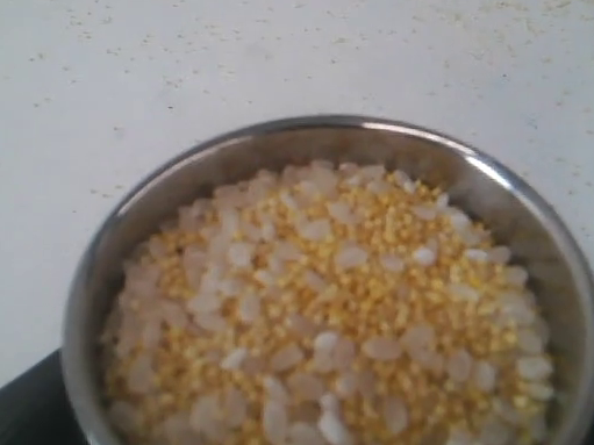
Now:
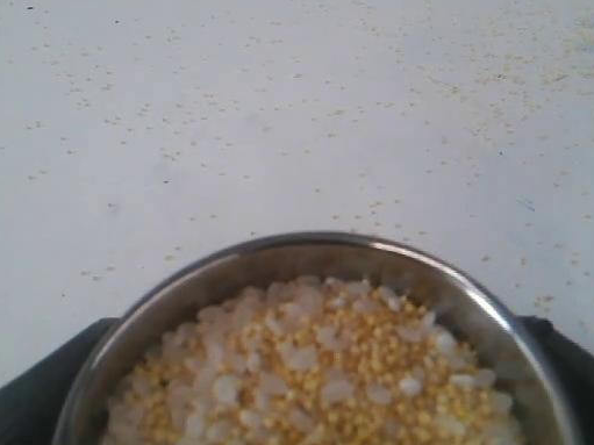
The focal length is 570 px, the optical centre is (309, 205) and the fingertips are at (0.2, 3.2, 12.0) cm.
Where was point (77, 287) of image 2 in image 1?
[87, 204]
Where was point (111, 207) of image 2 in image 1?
[116, 130]
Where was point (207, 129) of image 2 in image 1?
[209, 58]
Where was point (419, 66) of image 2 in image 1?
out of view
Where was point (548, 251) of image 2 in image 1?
[550, 164]
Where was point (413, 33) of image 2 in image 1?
out of view
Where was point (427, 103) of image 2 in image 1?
[429, 30]
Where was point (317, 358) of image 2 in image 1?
[331, 230]
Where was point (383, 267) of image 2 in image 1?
[398, 155]
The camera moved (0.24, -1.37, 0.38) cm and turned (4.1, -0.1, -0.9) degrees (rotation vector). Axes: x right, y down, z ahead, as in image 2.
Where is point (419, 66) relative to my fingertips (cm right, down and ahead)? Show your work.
In image 1: out of view, so can't triangulate
Depth by eye ≈ 29.9 cm
Right of the camera = (x − centre x) × depth / focal length = (419 − 309) × 29.9 / 570 = 5.8 cm
Down from the camera = (y − centre y) × depth / focal length = (66 − 205) × 29.9 / 570 = -7.3 cm
From the fingertips = (right, down, depth) − fingertips = (5.8, -7.3, 29.9) − (0.2, 3.2, 12.0) = (5.6, -10.5, 17.9) cm
Between the fingers? no
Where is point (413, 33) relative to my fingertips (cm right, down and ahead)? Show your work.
In image 1: out of view, so can't triangulate
Depth by eye ≈ 32.7 cm
Right of the camera = (x − centre x) × depth / focal length = (413 − 309) × 32.7 / 570 = 6.0 cm
Down from the camera = (y − centre y) × depth / focal length = (33 − 205) × 32.7 / 570 = -9.9 cm
From the fingertips = (right, down, depth) − fingertips = (6.0, -9.9, 32.7) − (0.2, 3.2, 12.0) = (5.8, -13.1, 20.7) cm
Between the fingers? no
